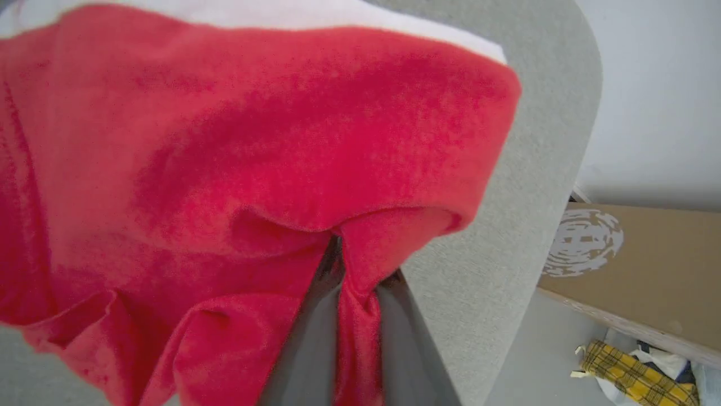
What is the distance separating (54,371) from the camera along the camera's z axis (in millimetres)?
115

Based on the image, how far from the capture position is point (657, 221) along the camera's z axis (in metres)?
0.492

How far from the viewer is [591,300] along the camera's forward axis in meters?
0.533

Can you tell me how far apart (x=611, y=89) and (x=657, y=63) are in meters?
0.071

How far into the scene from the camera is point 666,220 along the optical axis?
1.570 ft

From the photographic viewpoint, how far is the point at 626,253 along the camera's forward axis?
522 millimetres

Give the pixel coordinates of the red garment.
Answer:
(253, 140)

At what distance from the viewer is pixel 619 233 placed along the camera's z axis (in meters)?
0.542

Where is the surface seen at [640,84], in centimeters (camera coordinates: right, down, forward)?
(42.1, -17.5, 39.3)

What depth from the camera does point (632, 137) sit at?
481 mm

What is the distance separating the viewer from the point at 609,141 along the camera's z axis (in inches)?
20.50

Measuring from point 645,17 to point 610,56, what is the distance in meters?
0.070

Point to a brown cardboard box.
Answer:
[637, 265]

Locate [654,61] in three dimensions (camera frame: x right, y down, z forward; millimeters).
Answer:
(402, -191, 352)
